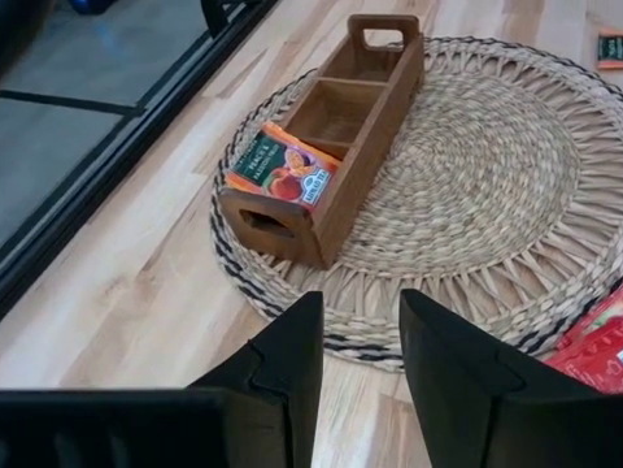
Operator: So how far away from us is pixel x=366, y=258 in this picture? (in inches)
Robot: Somewhere near 12 inches.
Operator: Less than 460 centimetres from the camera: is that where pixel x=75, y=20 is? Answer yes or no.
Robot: Yes
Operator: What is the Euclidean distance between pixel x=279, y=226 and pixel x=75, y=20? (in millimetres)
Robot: Somewhere around 3375 millimetres.
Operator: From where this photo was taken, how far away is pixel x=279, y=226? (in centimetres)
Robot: Somewhere near 30 centimetres.
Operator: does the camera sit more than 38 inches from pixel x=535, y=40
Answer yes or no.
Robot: No
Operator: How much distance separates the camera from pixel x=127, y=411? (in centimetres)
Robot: 4 centimetres, roughly.
